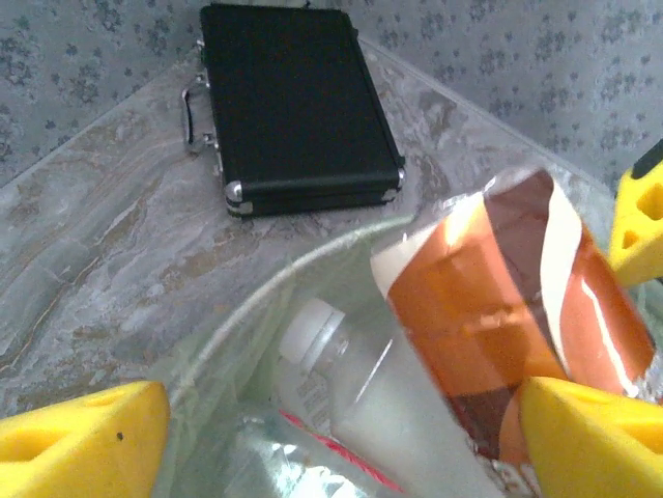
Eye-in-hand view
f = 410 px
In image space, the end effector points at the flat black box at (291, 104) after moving up.
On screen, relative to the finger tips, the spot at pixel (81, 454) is lower.
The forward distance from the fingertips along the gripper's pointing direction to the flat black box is 435 millimetres.
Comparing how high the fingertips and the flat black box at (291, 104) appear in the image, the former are lower.
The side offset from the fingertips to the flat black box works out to 59 millimetres left.
